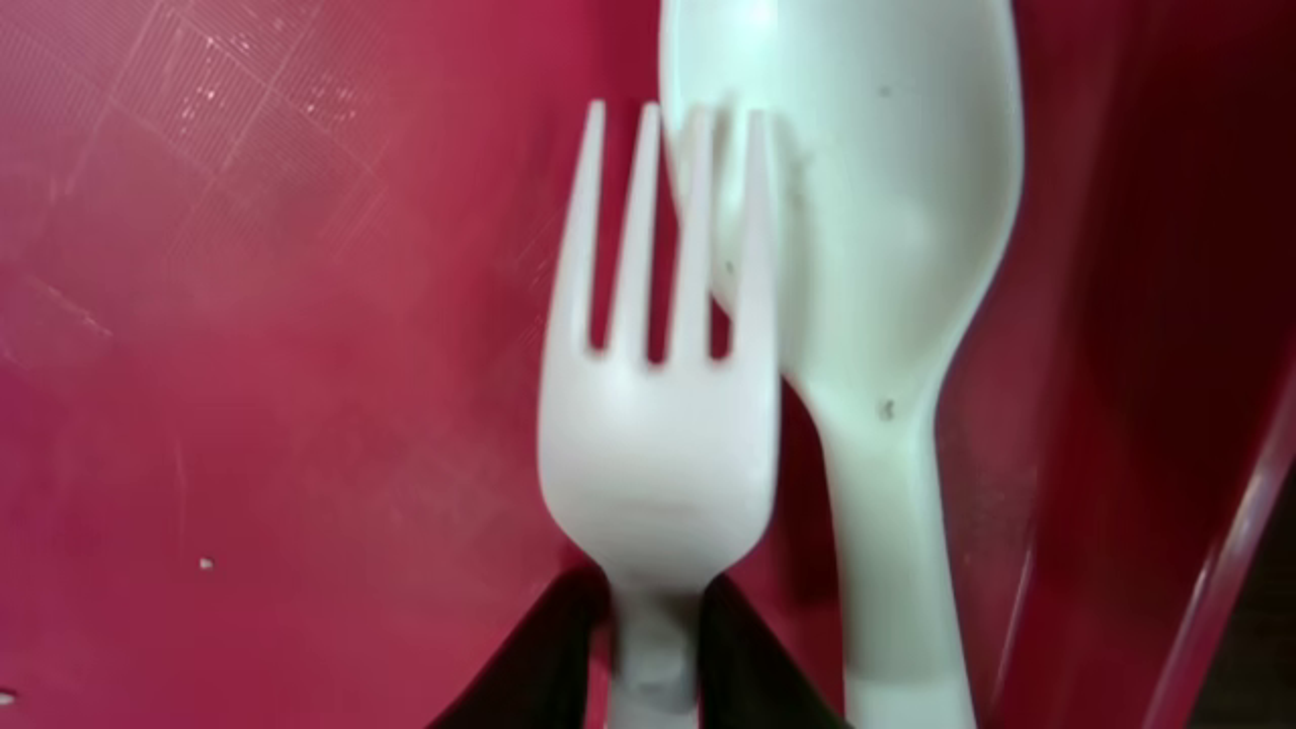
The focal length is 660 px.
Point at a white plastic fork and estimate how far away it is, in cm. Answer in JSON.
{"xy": [659, 406], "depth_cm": 7.1}
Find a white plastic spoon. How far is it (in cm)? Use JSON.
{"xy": [871, 244], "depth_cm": 6.6}
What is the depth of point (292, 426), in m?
0.09
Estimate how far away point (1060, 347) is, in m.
0.08
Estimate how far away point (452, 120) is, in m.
0.07
